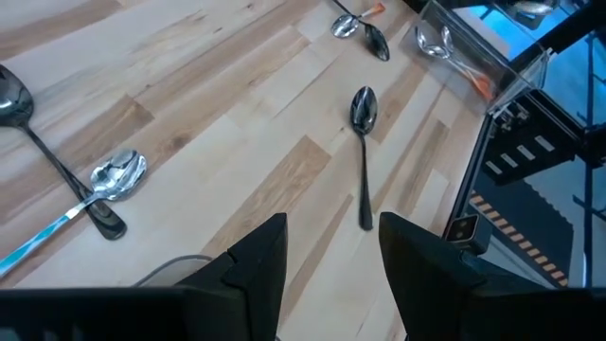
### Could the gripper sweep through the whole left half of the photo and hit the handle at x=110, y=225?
Yes.

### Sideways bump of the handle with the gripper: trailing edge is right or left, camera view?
Right.

